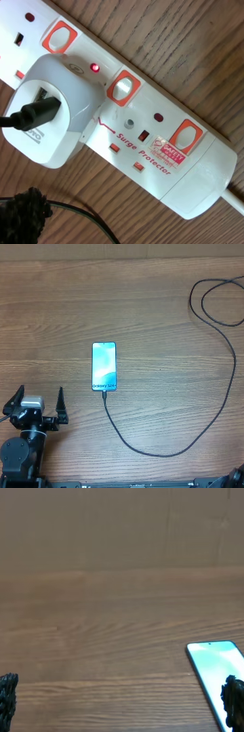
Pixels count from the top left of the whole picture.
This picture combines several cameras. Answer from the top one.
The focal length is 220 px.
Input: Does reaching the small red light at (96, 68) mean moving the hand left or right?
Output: Pretty sure it's left.
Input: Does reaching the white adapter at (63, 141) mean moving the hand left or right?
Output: Pretty sure it's left.
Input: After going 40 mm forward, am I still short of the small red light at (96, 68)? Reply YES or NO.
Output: YES.
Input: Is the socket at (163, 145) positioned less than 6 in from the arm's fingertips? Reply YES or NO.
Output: YES.
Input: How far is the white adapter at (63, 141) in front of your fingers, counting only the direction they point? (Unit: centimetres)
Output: Approx. 4.2 cm.
